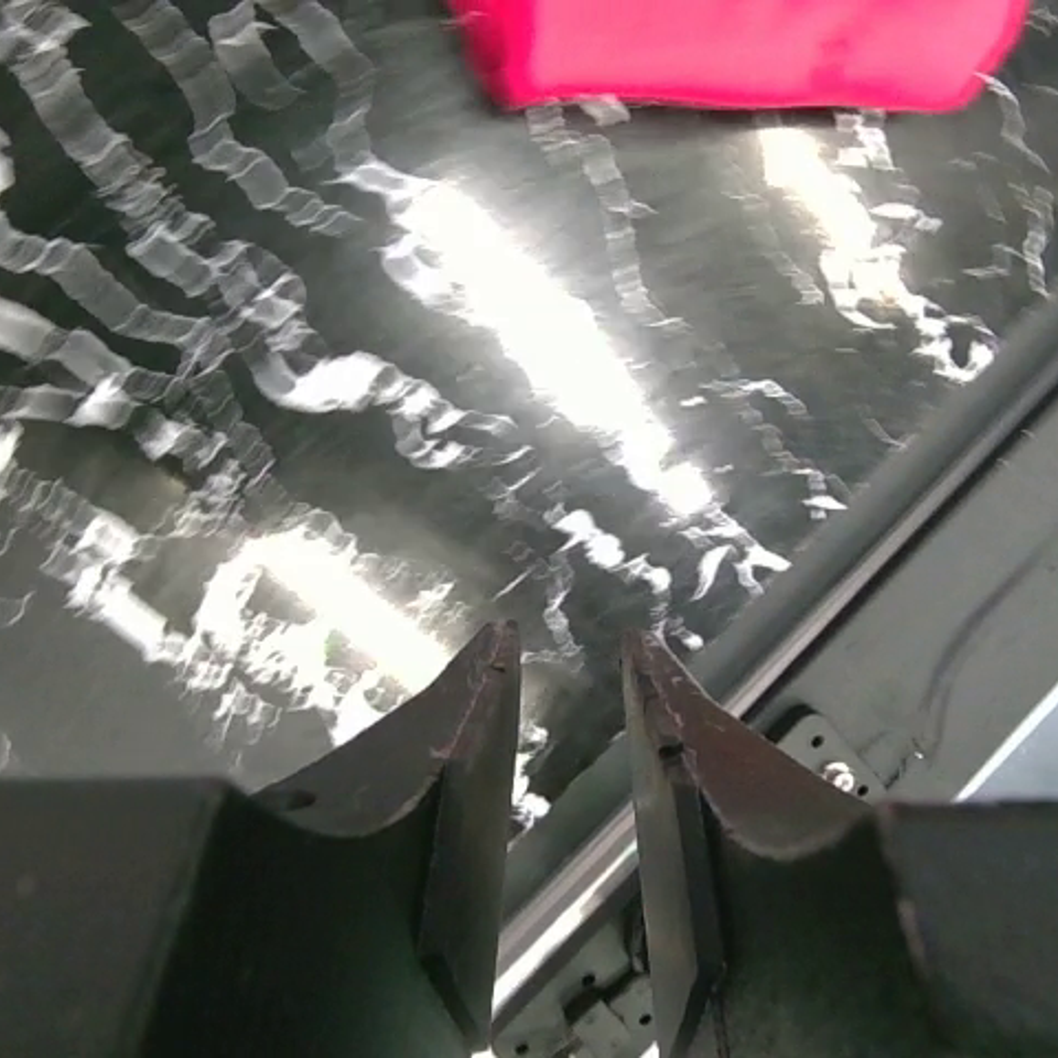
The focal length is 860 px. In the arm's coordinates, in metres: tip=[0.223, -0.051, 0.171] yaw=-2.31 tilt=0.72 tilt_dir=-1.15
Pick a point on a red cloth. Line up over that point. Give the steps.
Red cloth: at (691, 54)
Spot straight below the gripper: (425, 495)
Error right in the image ≈ 0.082 m
Error up in the image ≈ 0.141 m
Image right, in the arm's axes = (cos(yaw), sin(yaw)) = (cos(-2.31), sin(-2.31)) = (-0.674, -0.739)
Image up, in the arm's axes = (-sin(yaw), cos(yaw)) = (0.739, -0.674)
Move = error right × image right + error up × image up = 0.082 × (-0.674, -0.739) + 0.141 × (0.739, -0.674) = (0.049, -0.156) m
Target = tip + move = (0.223, -0.051) + (0.049, -0.156) = (0.272, -0.207) m
Length of the move = √(0.049² + (-0.156)²) = 0.164 m
Lined up before moving (within 0.02 m)? 0.164 ≥ 0.02, so no
